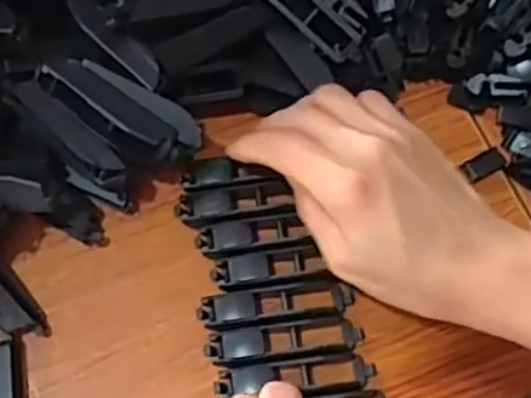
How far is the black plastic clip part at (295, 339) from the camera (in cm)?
35.7
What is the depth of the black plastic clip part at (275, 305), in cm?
36.2
